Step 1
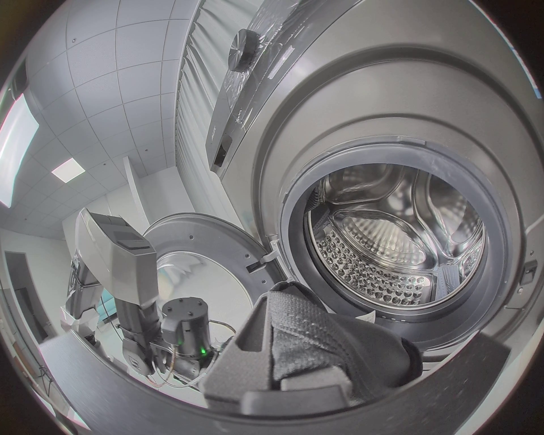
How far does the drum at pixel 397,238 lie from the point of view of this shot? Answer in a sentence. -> Looking through the camera, the drum at pixel 397,238 is about 36.6 cm away.
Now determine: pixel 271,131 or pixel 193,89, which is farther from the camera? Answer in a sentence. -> Of the two, pixel 271,131 and pixel 193,89, the farther is pixel 193,89.
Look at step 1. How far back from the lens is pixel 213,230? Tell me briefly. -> The depth of pixel 213,230 is 29.7 cm.
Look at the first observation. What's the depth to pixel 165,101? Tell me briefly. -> Pixel 165,101 is at a depth of 166.7 cm.
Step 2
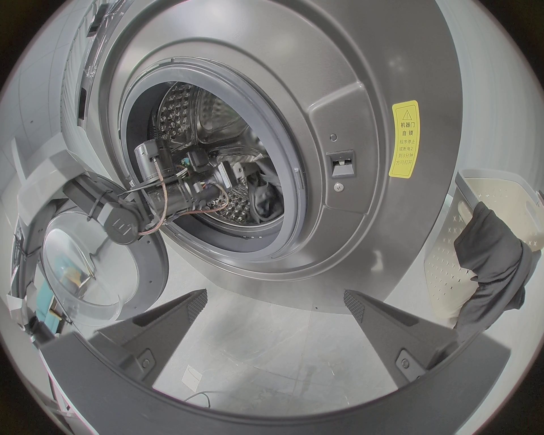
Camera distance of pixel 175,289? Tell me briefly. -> The z-distance from the camera to pixel 175,289 is 66.6 cm.
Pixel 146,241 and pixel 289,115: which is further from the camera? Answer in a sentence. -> When pixel 146,241 and pixel 289,115 are compared by camera distance, the farther is pixel 146,241.
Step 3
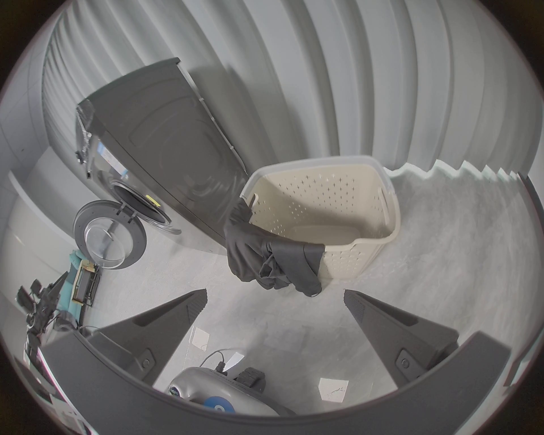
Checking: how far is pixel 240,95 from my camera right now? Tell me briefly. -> In camera coordinates, pixel 240,95 has a depth of 51.4 cm.
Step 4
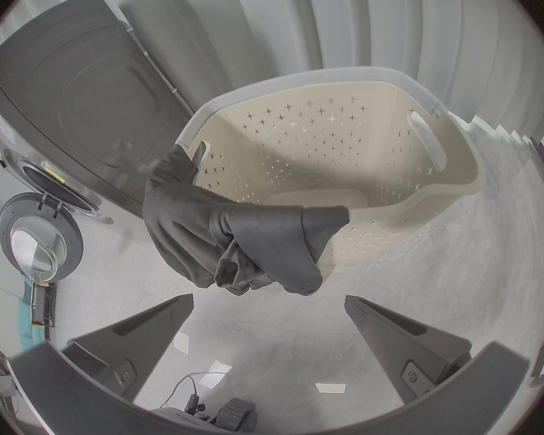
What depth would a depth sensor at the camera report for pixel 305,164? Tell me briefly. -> Along the camera's viewing axis, pixel 305,164 is 42.1 cm out.
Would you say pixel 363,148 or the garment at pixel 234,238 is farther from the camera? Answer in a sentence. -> Seen from the camera, of pixel 363,148 and the garment at pixel 234,238 the further one is pixel 363,148.
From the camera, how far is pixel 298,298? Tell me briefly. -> Pixel 298,298 appears at a camera distance of 40.6 cm.
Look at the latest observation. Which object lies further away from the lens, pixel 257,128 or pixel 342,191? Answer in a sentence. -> Given pixel 257,128 and pixel 342,191, the farther one from the lens is pixel 342,191.
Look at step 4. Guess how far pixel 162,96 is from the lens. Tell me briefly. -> Measured from the camera, pixel 162,96 is 35.1 cm away.
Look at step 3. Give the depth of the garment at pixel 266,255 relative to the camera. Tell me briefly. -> The garment at pixel 266,255 sits 33.7 cm from the camera.
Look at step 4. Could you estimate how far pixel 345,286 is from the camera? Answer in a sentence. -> From where the picture was taken, pixel 345,286 is about 38.4 cm away.
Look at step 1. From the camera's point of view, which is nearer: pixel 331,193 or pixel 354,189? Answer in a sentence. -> Weighing pixel 331,193 against pixel 354,189 for camera distance, the nearer is pixel 354,189.
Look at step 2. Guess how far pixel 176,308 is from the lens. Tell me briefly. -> The z-distance from the camera to pixel 176,308 is 6.3 cm.
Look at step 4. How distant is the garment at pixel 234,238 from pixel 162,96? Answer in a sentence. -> The 3D distance between pixel 162,96 and the garment at pixel 234,238 comes to 51.2 cm.
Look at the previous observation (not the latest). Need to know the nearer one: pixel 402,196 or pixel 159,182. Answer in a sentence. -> Of pixel 402,196 and pixel 159,182, the lower depth value goes to pixel 159,182.
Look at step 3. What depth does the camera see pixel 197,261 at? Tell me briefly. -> The picture puts pixel 197,261 at a depth of 84.3 cm.
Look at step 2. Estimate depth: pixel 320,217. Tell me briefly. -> Looking through the camera, pixel 320,217 is about 15.4 cm away.
